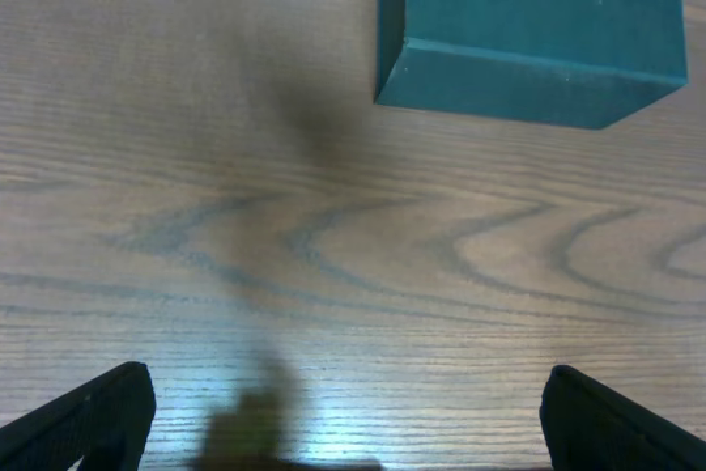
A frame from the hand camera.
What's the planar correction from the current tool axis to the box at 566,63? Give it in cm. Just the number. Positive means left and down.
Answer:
(-14.3, -5.3)
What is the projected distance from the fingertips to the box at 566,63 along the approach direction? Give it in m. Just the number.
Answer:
0.221
